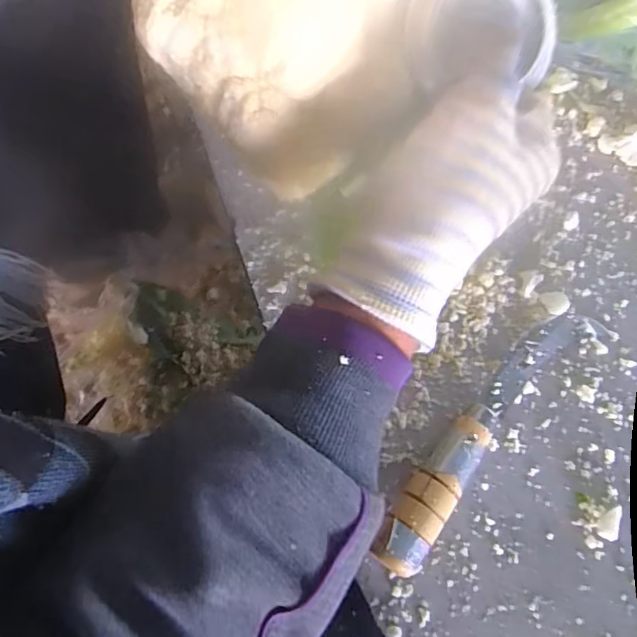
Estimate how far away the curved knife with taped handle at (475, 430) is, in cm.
28.3
